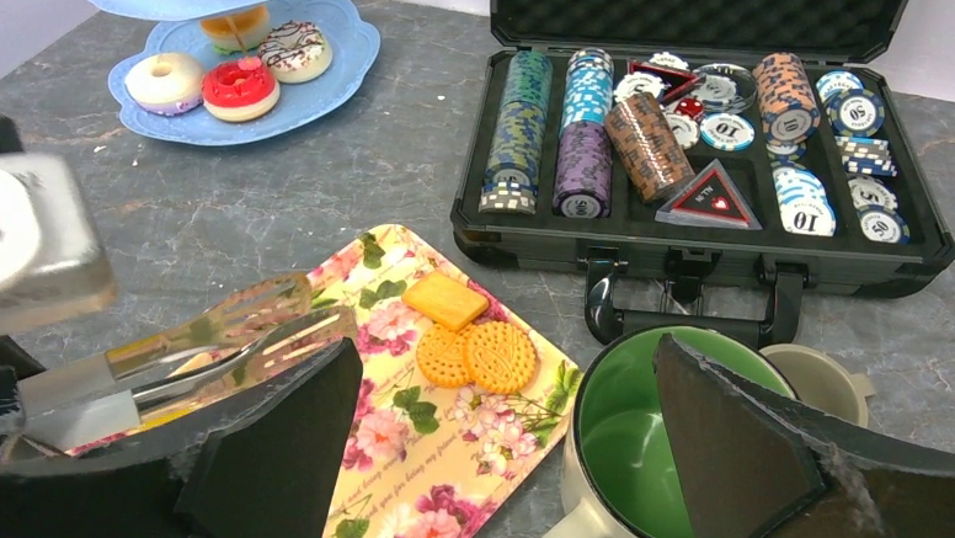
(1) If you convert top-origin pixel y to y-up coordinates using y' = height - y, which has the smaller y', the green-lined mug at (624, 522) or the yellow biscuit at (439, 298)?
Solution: the green-lined mug
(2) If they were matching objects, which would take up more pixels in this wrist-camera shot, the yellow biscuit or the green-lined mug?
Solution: the green-lined mug
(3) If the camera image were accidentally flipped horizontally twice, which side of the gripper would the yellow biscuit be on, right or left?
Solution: left
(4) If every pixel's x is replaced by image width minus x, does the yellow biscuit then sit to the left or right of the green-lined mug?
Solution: right
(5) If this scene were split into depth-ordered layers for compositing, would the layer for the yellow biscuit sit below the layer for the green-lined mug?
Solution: yes
